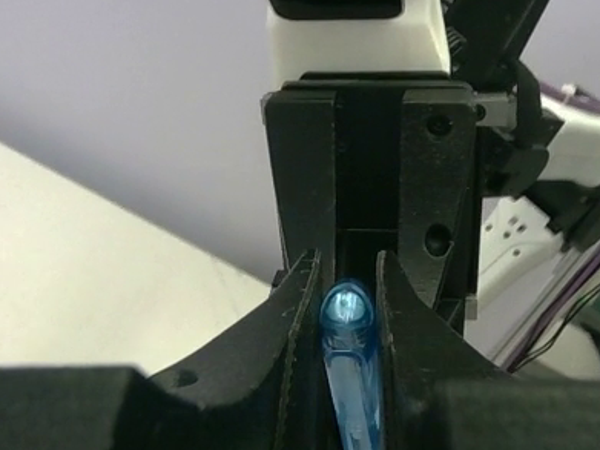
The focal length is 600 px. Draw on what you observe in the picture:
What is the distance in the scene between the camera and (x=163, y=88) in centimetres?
77.0

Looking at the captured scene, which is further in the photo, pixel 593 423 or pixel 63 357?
pixel 63 357

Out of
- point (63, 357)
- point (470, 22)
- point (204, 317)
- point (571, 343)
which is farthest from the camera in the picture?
point (571, 343)

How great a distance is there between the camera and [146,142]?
0.80 metres

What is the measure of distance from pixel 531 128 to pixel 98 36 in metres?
0.61

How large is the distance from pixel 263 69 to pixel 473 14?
53.2cm

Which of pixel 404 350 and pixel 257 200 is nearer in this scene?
pixel 404 350

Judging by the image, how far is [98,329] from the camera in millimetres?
620

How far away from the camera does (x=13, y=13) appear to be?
2.487 ft

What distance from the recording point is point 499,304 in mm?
802

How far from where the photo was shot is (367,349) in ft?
0.40

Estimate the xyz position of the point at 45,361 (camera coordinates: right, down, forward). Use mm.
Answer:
(-221, 119, 562)

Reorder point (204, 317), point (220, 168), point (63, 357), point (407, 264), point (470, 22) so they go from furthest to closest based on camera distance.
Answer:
point (220, 168) → point (204, 317) → point (63, 357) → point (470, 22) → point (407, 264)

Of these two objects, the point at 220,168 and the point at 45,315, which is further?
the point at 220,168

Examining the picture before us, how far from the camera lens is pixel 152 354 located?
625 mm

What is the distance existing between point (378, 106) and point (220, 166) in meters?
0.64

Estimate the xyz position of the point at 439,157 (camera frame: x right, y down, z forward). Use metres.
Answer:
(0.041, -0.020, 0.171)

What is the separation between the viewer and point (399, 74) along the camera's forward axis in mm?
190

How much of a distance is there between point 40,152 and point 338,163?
741mm

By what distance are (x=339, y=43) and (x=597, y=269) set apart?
0.66m

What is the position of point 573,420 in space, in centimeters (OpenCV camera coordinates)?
(1.5, 1.1, 3.2)

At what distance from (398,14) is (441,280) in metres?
0.08

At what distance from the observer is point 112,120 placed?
79.8 cm
